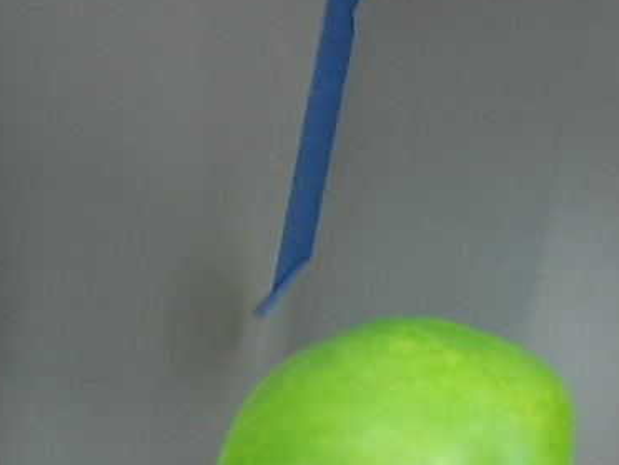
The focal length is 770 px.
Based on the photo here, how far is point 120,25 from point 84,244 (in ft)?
0.19

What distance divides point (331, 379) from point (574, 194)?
5.43 inches

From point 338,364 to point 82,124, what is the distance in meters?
0.10

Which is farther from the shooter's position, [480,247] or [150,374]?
[480,247]

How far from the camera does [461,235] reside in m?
0.24

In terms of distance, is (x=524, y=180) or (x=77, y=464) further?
(x=524, y=180)

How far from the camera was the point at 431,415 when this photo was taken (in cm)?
14.2

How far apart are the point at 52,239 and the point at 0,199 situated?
0.02 metres

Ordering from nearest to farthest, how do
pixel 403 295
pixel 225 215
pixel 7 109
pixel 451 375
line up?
pixel 451 375 → pixel 7 109 → pixel 225 215 → pixel 403 295

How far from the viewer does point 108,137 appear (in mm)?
208

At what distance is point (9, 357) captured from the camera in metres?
0.21

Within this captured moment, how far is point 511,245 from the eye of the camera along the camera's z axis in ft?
0.82

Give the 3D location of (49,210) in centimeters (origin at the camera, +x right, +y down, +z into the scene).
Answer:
(-6.9, -0.6, 20.6)

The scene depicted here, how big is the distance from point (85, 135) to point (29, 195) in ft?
0.07

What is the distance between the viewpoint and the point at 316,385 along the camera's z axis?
0.15 meters

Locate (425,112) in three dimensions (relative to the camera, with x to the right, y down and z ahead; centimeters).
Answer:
(3.5, -3.6, 23.4)

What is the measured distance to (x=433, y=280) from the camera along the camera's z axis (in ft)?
0.80

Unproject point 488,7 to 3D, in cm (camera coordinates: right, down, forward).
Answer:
(5.4, -6.7, 23.5)

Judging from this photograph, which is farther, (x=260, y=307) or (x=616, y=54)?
(x=616, y=54)

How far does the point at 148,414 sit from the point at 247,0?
4.71 inches

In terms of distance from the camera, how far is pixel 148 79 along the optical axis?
209 millimetres

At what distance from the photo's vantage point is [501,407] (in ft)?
0.48

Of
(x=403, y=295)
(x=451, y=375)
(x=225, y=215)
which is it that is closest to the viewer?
(x=451, y=375)
